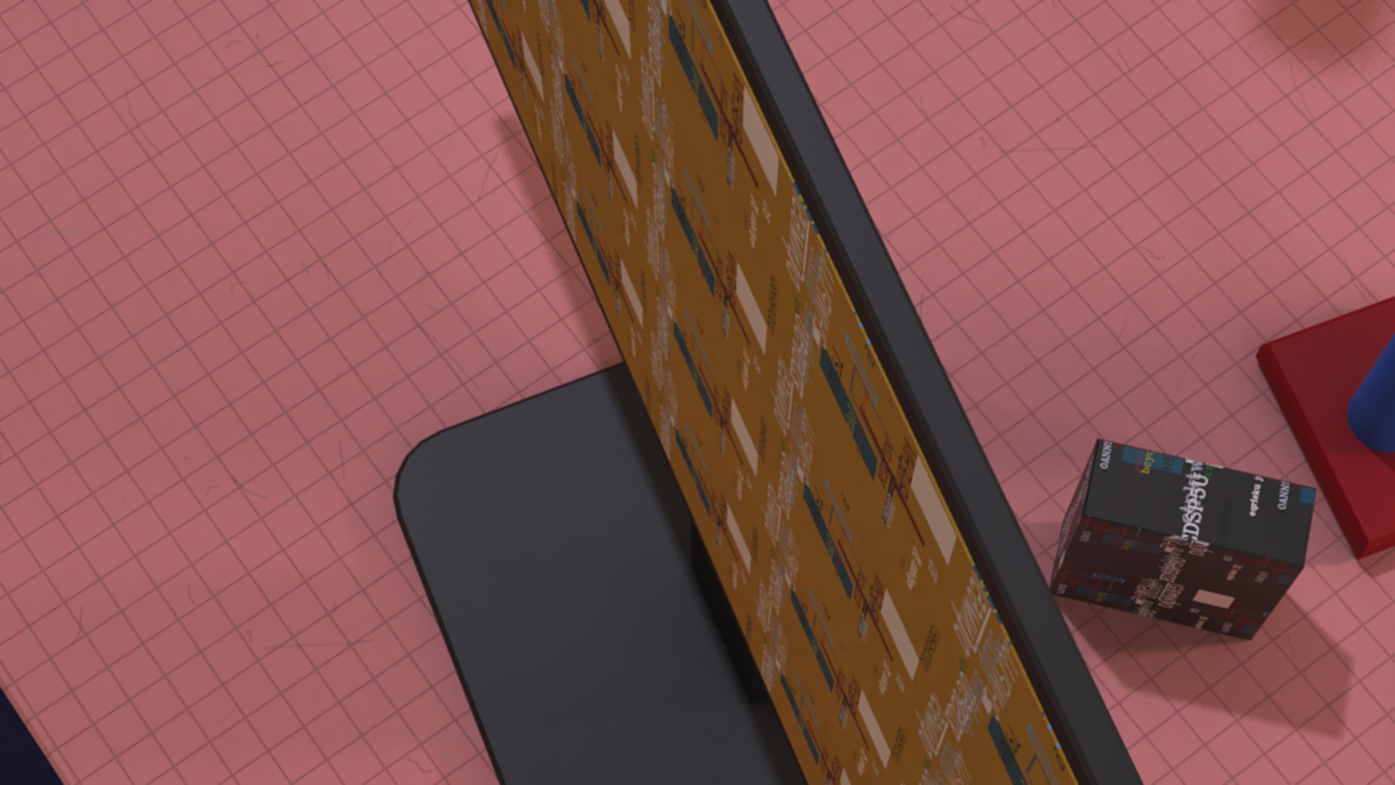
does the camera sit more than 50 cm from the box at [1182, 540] Yep.
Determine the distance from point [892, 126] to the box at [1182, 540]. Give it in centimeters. Approximately 22.9 cm.
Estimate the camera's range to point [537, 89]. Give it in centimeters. Approximately 75.5 cm.
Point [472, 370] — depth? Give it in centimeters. Approximately 94.5 cm.
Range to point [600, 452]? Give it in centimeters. Approximately 92.2 cm.
